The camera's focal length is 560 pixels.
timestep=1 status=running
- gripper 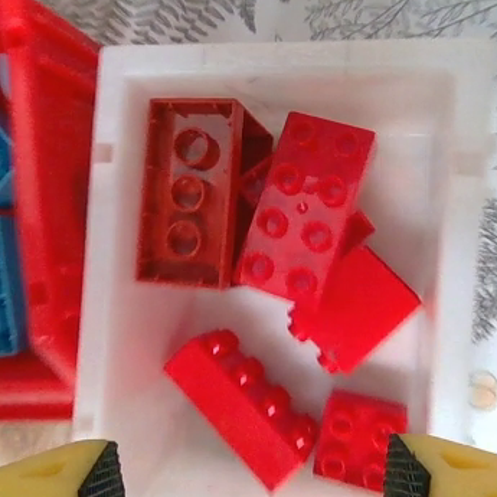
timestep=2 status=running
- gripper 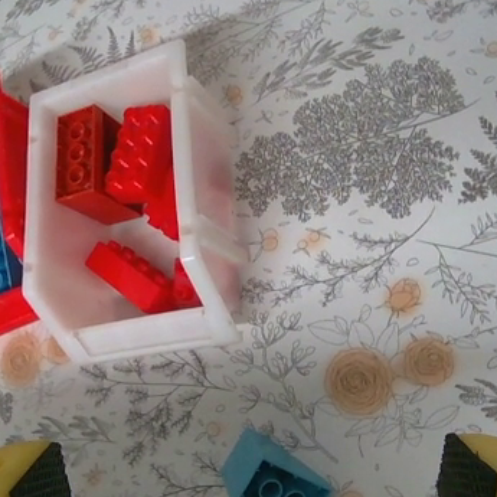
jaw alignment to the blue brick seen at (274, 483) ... 15mm to the right, 169mm down
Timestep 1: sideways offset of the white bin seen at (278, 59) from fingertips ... 9mm to the right
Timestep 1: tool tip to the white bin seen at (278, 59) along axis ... 108mm
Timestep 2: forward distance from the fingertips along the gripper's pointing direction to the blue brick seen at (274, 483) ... 150mm
